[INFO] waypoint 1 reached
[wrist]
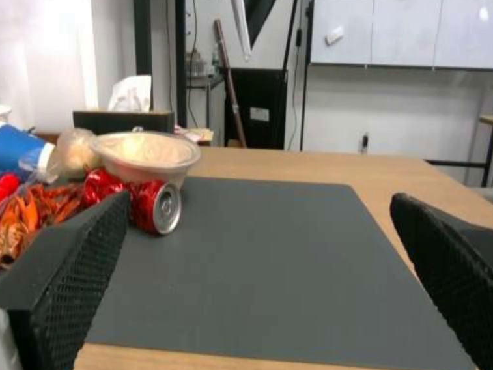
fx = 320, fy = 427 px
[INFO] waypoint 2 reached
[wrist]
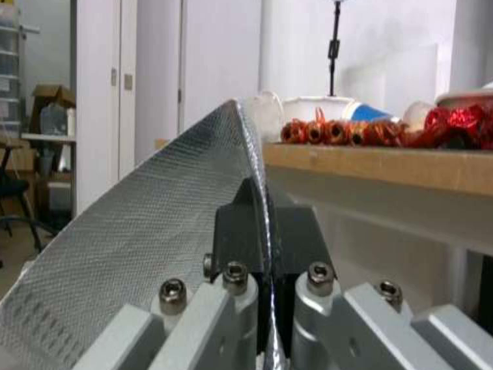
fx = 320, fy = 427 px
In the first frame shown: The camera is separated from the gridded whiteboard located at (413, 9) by 2.4m.
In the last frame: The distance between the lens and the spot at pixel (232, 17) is 1.6m.
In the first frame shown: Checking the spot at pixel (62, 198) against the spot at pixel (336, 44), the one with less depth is the spot at pixel (62, 198).
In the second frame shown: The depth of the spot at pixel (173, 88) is 1.4m.
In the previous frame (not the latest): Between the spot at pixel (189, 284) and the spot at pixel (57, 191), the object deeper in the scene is the spot at pixel (57, 191).
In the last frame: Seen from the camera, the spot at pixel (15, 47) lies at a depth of 3.2m.
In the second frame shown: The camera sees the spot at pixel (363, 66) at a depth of 1.1m.
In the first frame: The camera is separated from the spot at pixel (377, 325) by 0.3m.
